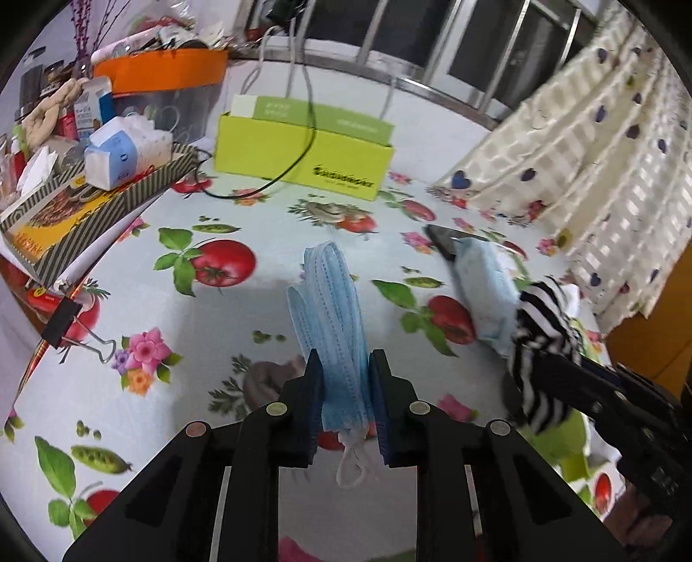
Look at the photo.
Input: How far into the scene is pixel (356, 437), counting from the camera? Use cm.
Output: 11.3 cm or so.
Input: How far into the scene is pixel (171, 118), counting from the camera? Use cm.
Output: 34.6 cm or so.
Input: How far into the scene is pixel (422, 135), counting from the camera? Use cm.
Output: 48.7 cm or so.
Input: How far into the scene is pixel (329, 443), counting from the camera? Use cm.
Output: 15.4 cm or so.
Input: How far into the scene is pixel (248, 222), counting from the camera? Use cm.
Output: 29.0 cm or so.
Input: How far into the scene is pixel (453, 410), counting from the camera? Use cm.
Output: 19.4 cm or so.
